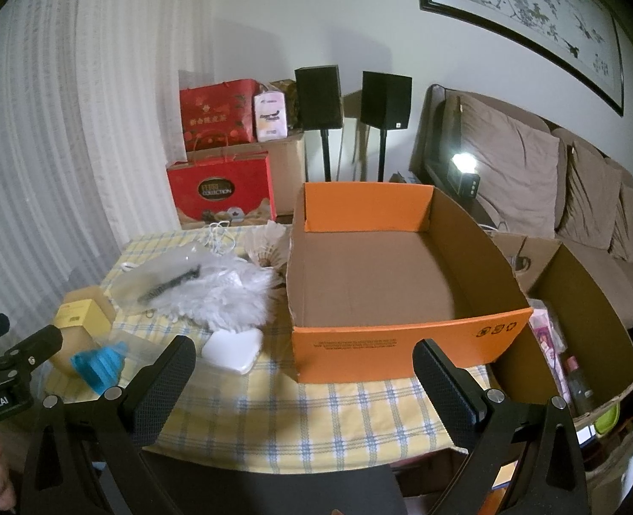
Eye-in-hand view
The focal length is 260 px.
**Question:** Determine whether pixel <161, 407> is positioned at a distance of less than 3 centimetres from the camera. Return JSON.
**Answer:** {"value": false}

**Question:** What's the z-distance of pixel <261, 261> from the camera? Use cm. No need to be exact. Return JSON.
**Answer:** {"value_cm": 31}

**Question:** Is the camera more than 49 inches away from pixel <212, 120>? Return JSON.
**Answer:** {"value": false}

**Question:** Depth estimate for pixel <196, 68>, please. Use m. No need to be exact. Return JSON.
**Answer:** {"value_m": 0.75}

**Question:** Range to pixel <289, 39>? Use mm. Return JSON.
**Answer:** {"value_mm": 813}

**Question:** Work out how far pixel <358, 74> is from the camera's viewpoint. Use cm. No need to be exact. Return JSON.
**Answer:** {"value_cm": 90}

